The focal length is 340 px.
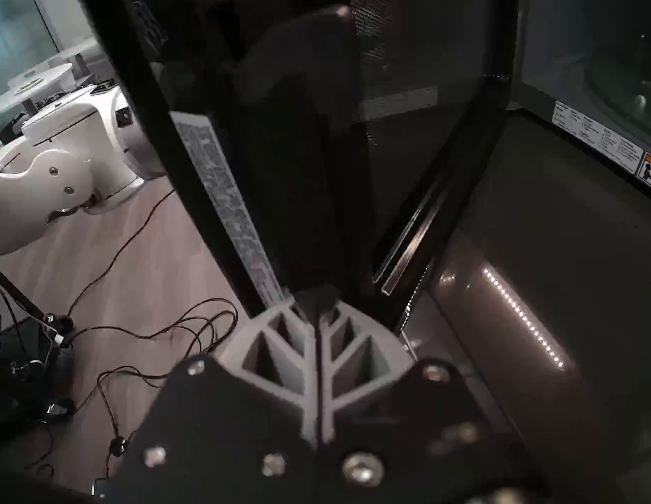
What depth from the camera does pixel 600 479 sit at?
0.161 metres

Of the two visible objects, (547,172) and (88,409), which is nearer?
(547,172)

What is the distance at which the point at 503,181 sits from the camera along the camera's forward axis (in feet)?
1.083

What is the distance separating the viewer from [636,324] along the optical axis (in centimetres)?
21.2

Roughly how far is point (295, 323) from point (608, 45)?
57.0cm

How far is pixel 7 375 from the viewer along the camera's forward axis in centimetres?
95.4

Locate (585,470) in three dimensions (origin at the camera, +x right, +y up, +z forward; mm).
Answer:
(146, -127, 167)

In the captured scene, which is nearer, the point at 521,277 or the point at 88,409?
the point at 521,277

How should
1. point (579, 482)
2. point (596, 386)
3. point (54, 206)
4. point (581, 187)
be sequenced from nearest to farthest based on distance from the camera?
1. point (579, 482)
2. point (596, 386)
3. point (54, 206)
4. point (581, 187)

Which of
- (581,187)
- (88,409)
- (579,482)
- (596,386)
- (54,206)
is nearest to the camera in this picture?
(579,482)

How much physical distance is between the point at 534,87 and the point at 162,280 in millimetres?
1567

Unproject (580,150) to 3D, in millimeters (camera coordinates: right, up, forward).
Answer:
(280, 105, 339)

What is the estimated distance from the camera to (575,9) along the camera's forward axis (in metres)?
0.330

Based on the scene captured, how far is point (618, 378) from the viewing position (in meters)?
0.194

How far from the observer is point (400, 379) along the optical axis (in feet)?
0.253

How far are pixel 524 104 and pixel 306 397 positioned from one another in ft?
1.489

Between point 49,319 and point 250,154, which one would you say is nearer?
point 250,154

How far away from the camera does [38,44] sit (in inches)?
121.66

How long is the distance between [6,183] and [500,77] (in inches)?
20.05

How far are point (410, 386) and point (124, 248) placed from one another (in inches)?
78.68

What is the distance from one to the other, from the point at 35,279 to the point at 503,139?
7.527 feet

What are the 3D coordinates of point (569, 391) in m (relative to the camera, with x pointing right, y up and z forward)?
(0.151, -0.089, 0.199)

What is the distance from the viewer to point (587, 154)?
33.2 centimetres
